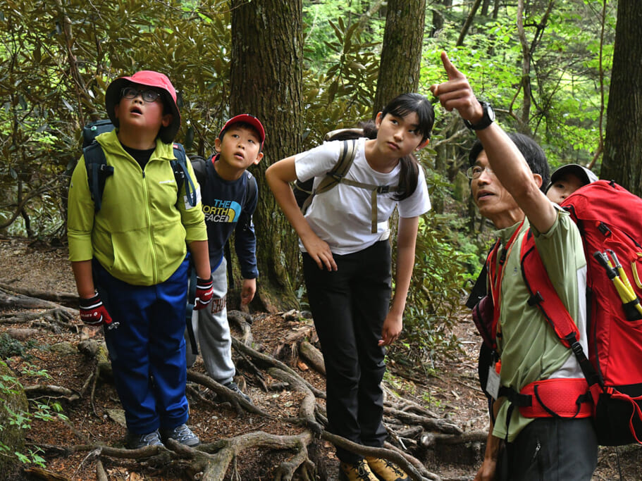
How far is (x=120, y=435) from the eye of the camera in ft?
11.2

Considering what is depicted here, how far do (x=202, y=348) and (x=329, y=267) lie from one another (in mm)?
1440

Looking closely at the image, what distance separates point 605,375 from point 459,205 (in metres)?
16.4

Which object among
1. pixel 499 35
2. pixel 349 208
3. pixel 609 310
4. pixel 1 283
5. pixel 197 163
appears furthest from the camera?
pixel 499 35

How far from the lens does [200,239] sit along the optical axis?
3.20 metres

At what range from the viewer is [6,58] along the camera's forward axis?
737 centimetres

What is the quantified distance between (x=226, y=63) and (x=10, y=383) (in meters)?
3.93

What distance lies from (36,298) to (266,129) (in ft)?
8.90

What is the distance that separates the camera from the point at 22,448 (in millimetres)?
2939

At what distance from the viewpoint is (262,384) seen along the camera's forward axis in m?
4.25

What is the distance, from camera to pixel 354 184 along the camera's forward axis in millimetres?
2931

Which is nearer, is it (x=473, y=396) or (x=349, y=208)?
(x=349, y=208)

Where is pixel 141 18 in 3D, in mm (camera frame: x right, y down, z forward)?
(-1887, -2331, 5947)

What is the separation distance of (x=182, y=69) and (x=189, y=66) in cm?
9

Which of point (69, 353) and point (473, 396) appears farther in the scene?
point (473, 396)

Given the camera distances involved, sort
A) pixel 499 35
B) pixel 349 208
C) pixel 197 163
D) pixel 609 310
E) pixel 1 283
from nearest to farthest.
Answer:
pixel 609 310 < pixel 349 208 < pixel 197 163 < pixel 1 283 < pixel 499 35

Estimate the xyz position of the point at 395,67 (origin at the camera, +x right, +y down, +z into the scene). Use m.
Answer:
(0.77, -1.78, 5.86)

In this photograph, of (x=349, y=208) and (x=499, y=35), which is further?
(x=499, y=35)

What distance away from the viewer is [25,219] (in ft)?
25.1

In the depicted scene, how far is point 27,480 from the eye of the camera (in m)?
2.78

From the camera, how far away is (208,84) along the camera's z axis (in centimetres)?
612

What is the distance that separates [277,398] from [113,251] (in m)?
1.84

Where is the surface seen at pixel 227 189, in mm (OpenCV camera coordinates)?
(-595, -322, 3600)
